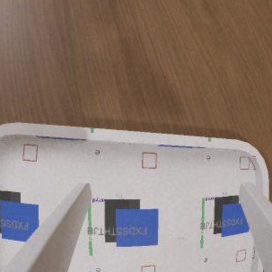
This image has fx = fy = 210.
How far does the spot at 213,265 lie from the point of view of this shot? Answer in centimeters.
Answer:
12.8 centimeters
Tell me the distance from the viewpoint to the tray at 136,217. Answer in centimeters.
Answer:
12.5 centimeters
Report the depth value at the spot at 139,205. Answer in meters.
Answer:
0.127 meters
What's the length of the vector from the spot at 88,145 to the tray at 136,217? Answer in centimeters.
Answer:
5.2 centimeters
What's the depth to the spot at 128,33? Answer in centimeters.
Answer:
14.8 centimeters
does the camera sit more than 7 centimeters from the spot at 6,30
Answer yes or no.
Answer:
yes
